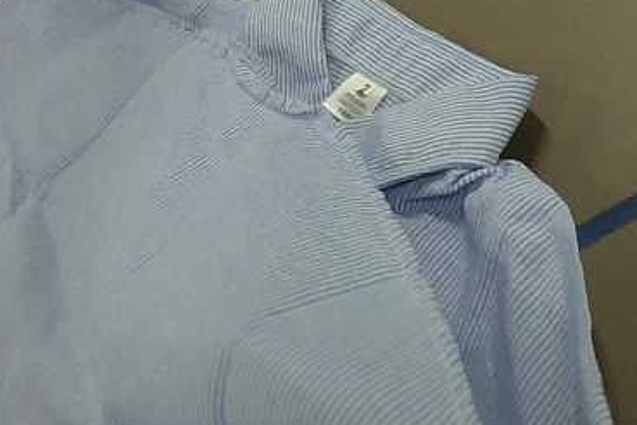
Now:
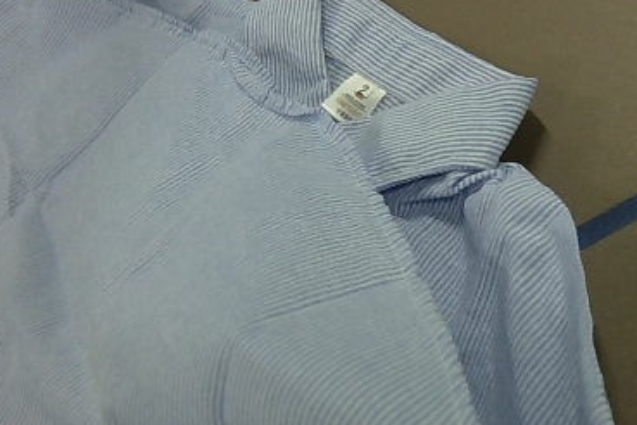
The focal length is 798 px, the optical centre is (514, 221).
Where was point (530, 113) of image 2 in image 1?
[530, 111]
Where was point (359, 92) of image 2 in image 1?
[361, 91]
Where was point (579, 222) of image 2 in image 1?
[579, 220]
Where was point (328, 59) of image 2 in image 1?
[329, 58]
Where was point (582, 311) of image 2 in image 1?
[583, 309]
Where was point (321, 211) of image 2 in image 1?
[322, 209]
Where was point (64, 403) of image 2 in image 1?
[64, 401]
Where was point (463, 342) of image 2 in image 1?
[463, 341]
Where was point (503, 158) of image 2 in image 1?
[503, 155]
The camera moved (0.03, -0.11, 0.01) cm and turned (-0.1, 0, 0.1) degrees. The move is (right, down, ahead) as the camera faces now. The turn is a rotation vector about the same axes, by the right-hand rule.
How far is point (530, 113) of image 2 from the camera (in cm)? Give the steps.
Same point in image 1: (530, 111)
Lens distortion: small
With the camera's turn undone = (530, 111) rotated by (0.1, 0, -0.1) degrees = (530, 110)
Shift in y = 110 - 113 = -3 px, too small to triangulate
Estimated depth ≈ 34.5 cm
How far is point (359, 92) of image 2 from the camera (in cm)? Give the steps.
Same point in image 1: (361, 91)
Lens distortion: small
With the camera's turn undone = (361, 91) rotated by (0.1, 0, -0.1) degrees = (361, 90)
Shift in x = 361 - 359 = 2 px, too small to triangulate
Estimated depth ≈ 37.6 cm
